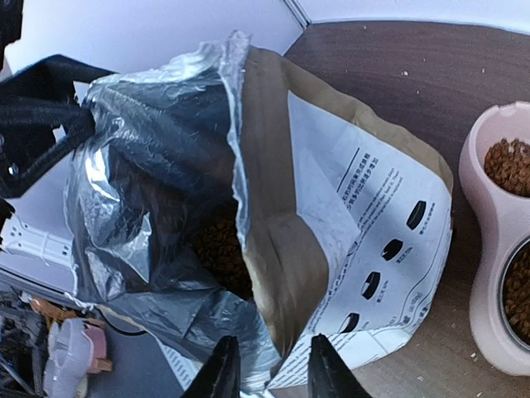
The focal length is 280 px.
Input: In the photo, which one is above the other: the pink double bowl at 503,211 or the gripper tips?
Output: The pink double bowl at 503,211
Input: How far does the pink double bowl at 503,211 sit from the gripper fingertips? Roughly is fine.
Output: About 26 centimeters
